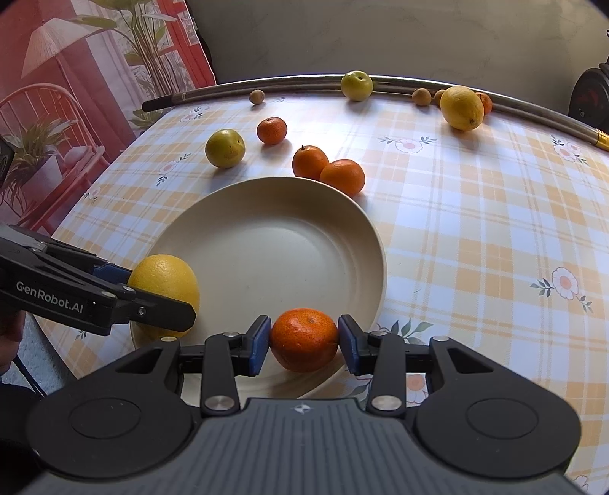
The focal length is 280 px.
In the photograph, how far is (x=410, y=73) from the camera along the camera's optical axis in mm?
1114

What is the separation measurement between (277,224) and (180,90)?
2.910 feet

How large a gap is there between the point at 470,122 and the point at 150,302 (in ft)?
1.16

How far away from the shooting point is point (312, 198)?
23.4 centimetres

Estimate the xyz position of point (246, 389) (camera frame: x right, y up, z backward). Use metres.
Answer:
(-0.034, -0.085, -0.160)

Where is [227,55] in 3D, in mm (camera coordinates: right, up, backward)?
(-444, 1166, -1353)

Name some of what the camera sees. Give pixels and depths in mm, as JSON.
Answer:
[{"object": "small orange mandarin", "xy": [304, 339], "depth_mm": 123}]

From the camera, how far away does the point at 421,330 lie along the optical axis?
0.17 metres

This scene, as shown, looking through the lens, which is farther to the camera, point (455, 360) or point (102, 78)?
point (102, 78)

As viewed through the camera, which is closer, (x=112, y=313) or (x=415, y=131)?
(x=112, y=313)

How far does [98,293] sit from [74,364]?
193 millimetres

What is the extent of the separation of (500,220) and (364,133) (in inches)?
7.40

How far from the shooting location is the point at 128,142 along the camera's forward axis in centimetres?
75.2

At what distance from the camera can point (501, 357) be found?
14.4 cm

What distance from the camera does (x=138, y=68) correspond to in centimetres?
65.3

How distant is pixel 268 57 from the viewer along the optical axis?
1303 millimetres

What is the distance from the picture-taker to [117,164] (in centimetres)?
42.8

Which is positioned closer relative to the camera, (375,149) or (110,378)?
(110,378)
